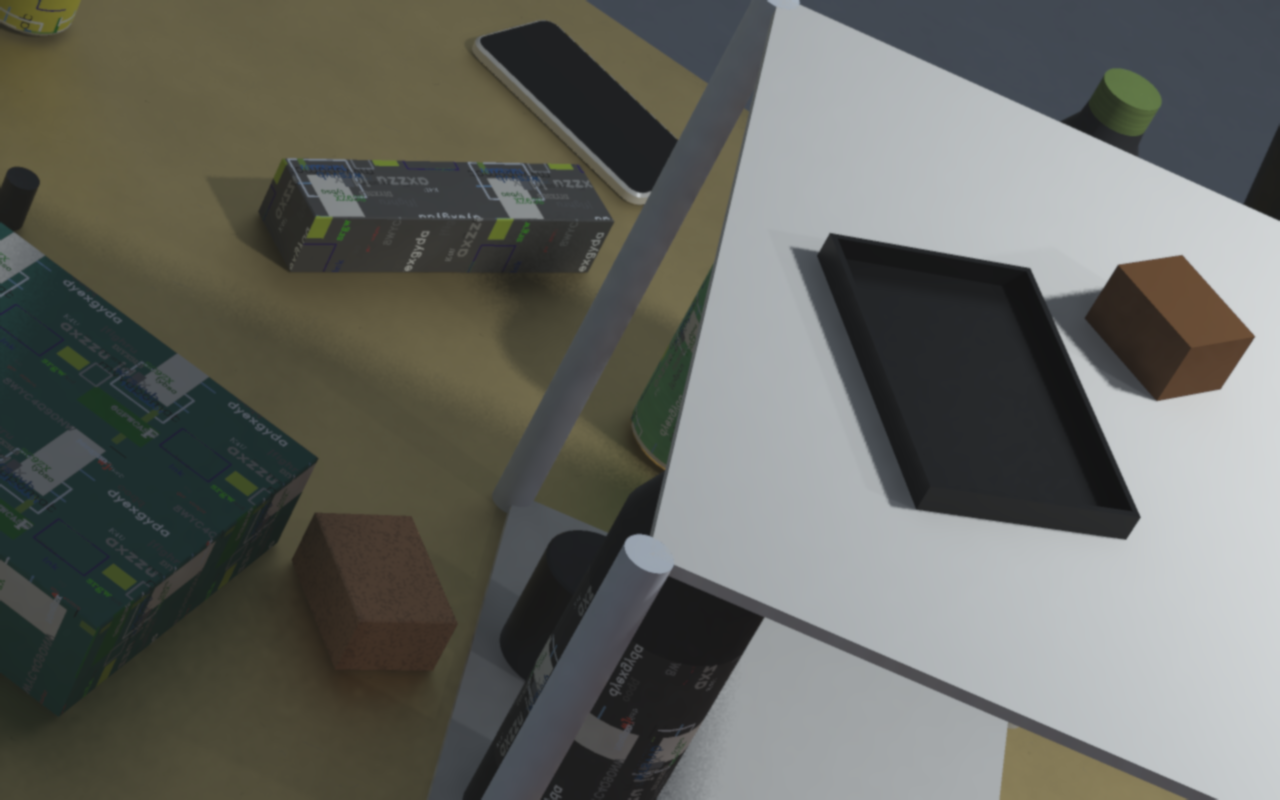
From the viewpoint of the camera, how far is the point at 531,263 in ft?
7.114

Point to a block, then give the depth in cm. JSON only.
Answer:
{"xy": [1169, 327], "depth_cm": 171.0}

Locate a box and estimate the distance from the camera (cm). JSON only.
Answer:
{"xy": [434, 216], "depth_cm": 211.0}

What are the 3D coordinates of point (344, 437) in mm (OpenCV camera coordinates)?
(-144, 18, 2012)

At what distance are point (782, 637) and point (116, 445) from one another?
0.365m

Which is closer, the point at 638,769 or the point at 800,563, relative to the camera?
the point at 800,563

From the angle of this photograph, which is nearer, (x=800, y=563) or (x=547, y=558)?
(x=800, y=563)

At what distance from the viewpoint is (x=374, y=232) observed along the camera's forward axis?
2.096 m

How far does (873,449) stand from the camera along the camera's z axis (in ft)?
5.296

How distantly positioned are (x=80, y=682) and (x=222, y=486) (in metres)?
0.122

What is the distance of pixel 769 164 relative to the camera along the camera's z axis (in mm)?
1735

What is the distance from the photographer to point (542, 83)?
2.297 meters

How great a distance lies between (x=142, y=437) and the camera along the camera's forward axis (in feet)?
6.103

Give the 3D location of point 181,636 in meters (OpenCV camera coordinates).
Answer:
(-0.207, 0.107, 1.861)

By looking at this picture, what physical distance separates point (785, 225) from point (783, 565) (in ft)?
0.707

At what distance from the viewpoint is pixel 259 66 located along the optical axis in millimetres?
2214

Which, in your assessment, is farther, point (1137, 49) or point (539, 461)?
point (1137, 49)

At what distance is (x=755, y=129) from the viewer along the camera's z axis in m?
1.751

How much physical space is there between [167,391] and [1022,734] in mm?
471
